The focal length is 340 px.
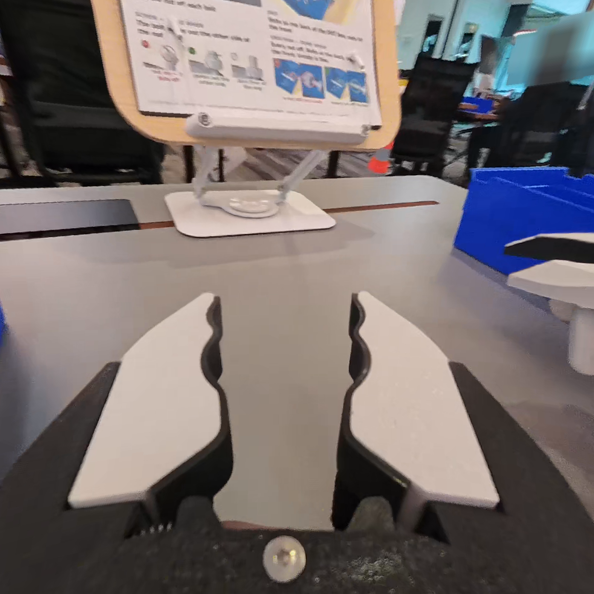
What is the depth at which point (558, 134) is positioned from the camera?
130.41 inches

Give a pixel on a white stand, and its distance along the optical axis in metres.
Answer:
(250,212), 0.498 metres

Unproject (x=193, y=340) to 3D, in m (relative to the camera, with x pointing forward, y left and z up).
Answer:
(0.098, 0.030, -0.013)

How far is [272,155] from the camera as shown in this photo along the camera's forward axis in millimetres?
4106

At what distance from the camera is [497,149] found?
346.7 cm

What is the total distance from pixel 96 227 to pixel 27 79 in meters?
1.357

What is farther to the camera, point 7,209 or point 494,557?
point 7,209

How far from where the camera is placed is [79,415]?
0.073m

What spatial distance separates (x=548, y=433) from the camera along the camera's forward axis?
0.778 ft

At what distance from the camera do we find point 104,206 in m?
0.478

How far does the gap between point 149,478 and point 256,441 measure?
0.153m

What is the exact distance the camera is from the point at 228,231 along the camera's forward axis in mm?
449

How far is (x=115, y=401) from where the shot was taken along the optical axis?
7.6 centimetres

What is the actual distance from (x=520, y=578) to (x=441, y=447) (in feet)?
0.074

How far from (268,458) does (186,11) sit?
403 millimetres

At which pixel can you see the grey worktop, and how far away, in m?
(279, 266), 0.394 m

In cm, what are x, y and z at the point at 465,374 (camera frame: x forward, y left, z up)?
(8.7, -4.3, -2.0)
